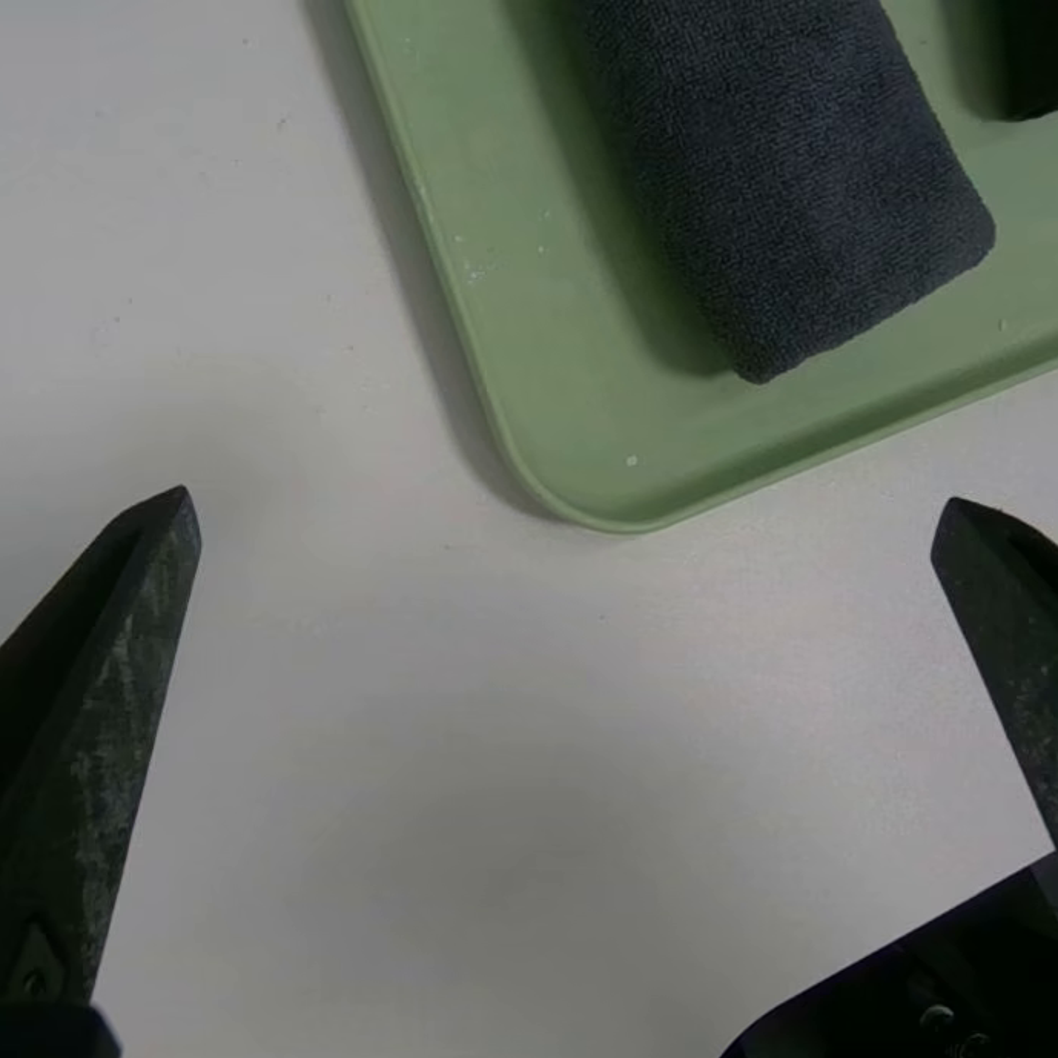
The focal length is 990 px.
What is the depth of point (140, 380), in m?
0.222
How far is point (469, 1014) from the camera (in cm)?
25.0
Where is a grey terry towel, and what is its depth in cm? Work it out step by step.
Pixel: (813, 204)
Opposite edges: (641, 207), (909, 67)
Size in pixels = √((909 − 641)² + (207 − 67)²) = 302 px
Real size ≈ 6.8 cm
Distance = focal length × real size / size in pixels = 990 × 6.8 / 302 = 22.3 cm
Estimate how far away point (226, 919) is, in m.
0.232
